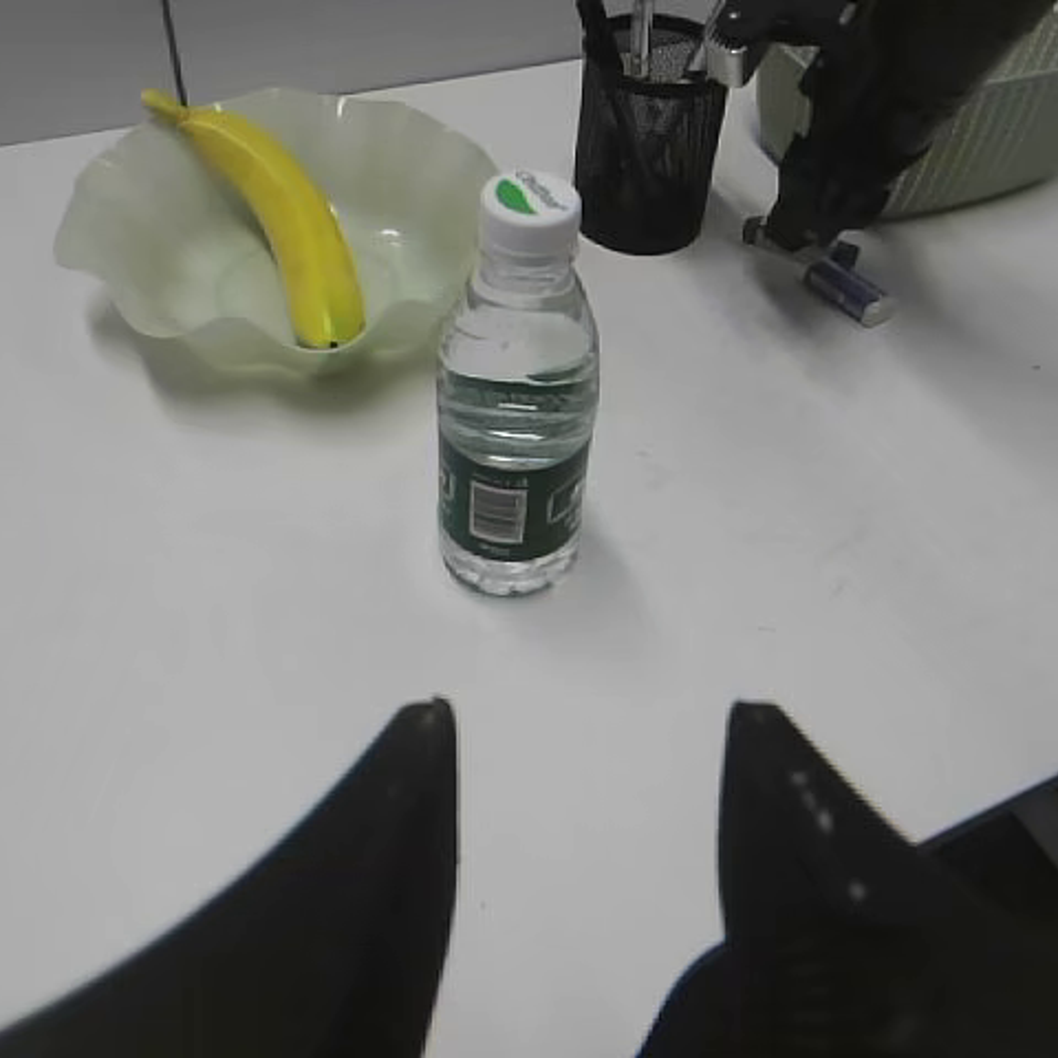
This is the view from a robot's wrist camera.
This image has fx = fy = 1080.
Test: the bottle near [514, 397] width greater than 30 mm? yes
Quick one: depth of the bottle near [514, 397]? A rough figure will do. 14 in from the camera.
